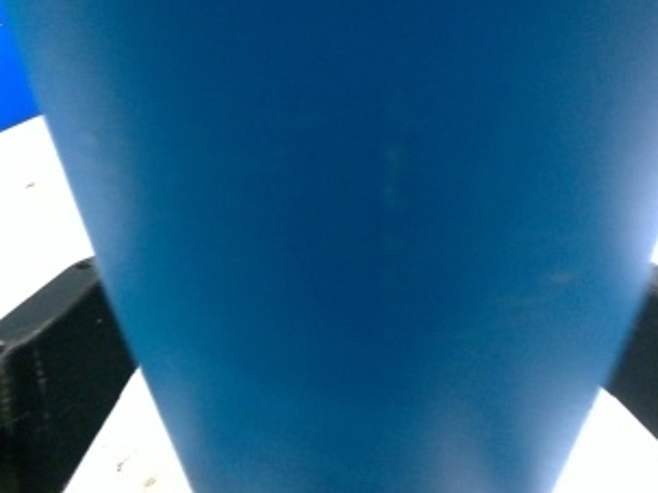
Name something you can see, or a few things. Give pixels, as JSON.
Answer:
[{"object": "bottle", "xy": [385, 218]}]

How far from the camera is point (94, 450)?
140mm

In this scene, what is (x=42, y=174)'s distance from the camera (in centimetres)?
26.4

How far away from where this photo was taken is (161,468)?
13.6cm

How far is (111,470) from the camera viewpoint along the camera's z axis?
0.14m

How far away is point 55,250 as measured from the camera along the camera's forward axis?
212 mm

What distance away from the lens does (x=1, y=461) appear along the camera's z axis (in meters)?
0.06

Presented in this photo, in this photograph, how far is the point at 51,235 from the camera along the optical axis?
0.22 metres

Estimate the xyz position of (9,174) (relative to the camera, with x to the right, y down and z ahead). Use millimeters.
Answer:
(-187, -42, 267)

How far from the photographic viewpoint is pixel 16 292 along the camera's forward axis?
0.632ft
